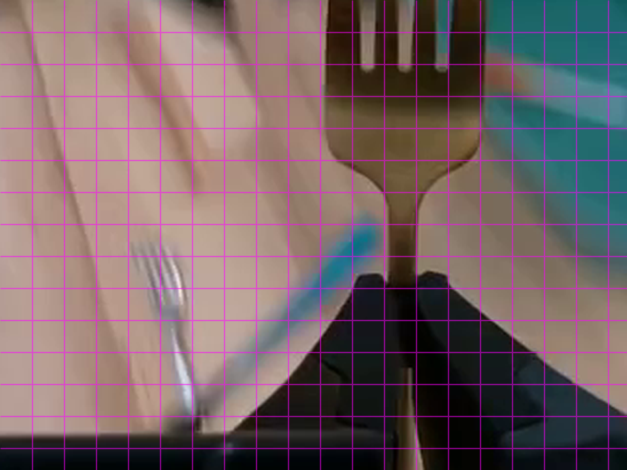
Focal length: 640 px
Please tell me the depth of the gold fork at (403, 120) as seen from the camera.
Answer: About 0.103 metres
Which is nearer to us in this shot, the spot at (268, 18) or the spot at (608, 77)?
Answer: The spot at (608, 77)
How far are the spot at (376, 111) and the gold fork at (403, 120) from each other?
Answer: About 0.005 metres
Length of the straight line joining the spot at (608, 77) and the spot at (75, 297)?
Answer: About 0.341 metres
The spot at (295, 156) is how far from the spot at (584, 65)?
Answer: About 0.182 metres
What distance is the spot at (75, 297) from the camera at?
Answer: About 0.392 metres
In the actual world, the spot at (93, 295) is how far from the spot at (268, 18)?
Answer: About 0.225 metres
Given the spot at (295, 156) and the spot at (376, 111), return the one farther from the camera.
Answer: The spot at (295, 156)
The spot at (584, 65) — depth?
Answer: About 0.364 metres
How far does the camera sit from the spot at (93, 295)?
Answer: About 0.388 metres
